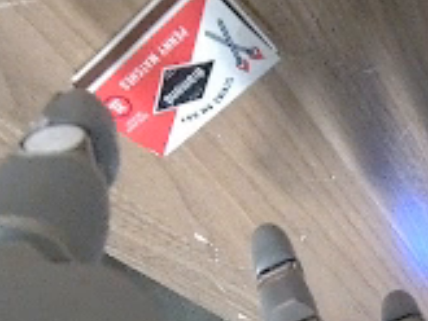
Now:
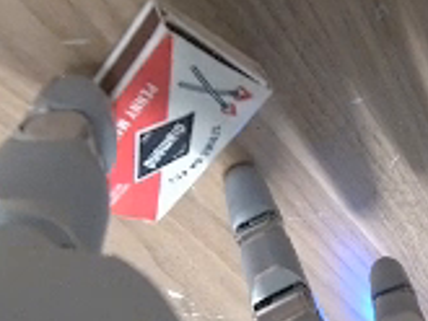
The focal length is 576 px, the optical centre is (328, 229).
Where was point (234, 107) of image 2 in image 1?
[248, 64]
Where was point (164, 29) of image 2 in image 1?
out of view
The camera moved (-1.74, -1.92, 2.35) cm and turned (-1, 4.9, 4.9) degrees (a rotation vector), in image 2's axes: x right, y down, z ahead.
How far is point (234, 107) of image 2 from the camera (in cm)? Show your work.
In image 1: (248, 64)
Lens distortion: small, but non-square pixels can throw off triangulation
Estimated depth ≈ 14.7 cm
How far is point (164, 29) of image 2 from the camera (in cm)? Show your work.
In image 1: out of view, so can't triangulate
Estimated depth ≈ 12.9 cm
